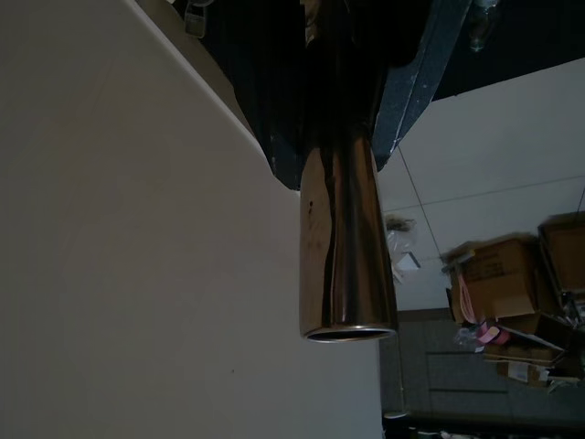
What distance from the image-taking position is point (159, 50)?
2.670ft

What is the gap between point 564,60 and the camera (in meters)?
0.896

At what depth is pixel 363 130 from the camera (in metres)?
0.073

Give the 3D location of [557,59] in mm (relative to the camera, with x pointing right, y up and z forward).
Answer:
(656, 411, 893)

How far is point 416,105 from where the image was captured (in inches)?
2.76

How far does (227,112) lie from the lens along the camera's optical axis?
99.7cm

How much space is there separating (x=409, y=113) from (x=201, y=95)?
3.067 ft

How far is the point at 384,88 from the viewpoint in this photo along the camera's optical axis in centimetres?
6.6

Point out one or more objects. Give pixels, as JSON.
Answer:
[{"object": "pale wall", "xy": [137, 228]}, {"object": "shiny metal pole", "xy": [343, 228]}]

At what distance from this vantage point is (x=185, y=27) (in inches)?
34.17

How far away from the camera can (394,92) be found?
6.6 cm

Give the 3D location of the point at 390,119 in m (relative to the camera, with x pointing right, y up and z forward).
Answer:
(0.019, 0.021, 0.071)
